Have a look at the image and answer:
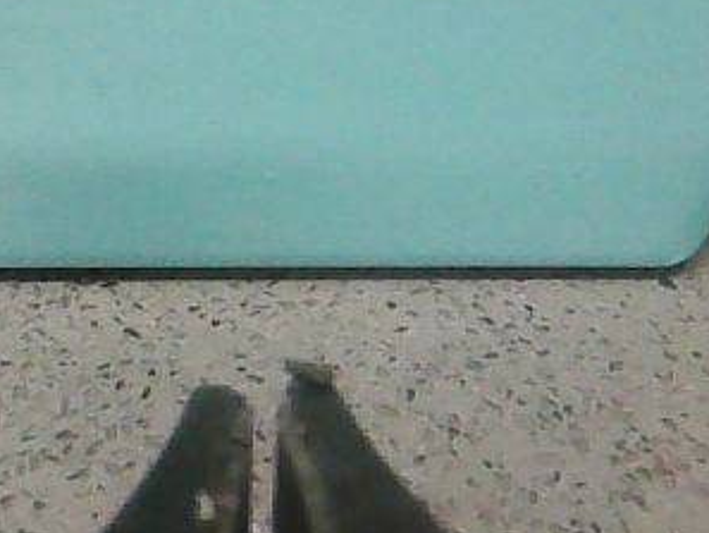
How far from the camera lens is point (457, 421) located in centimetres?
18.4

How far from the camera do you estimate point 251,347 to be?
18.9 cm

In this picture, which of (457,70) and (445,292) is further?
(445,292)

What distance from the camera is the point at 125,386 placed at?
0.178 metres

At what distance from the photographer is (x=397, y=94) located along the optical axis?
0.578 ft

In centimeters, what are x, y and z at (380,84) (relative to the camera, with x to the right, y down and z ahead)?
(0.4, -2.7, 17.4)

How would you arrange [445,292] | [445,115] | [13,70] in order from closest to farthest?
1. [13,70]
2. [445,115]
3. [445,292]

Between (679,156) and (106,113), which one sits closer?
(106,113)

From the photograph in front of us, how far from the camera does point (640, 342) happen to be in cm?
20.7

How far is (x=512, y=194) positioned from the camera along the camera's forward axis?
0.195 m

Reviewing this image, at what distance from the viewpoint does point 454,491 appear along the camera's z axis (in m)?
0.174

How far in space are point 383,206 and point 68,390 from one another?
0.190 feet

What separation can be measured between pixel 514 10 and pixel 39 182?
0.245 feet

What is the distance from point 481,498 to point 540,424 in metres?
0.019

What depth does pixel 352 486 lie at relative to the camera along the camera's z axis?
0.093 metres

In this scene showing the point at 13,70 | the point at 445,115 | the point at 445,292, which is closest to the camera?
the point at 13,70

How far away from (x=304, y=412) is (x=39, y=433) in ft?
0.238

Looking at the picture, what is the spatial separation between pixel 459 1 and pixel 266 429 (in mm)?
83

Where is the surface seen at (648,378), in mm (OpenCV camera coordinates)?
(48, 18, 200)

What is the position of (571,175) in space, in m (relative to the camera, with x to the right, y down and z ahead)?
(0.035, -0.015, 0.195)

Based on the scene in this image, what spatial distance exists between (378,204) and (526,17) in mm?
39

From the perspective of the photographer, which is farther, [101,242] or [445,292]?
[445,292]

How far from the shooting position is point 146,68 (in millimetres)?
164
